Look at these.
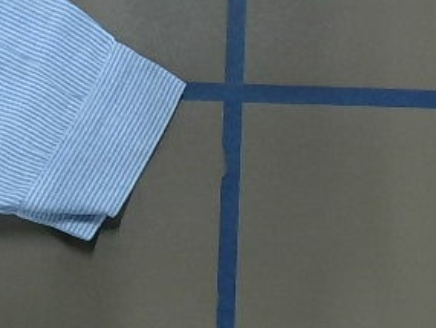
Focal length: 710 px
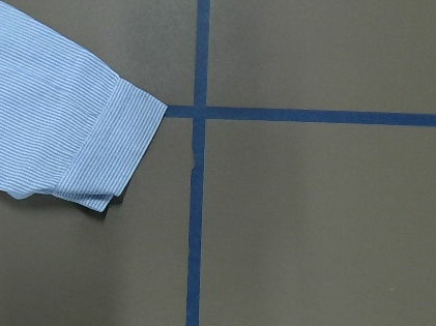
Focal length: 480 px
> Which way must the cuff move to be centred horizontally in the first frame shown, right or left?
right
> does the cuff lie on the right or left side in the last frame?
left
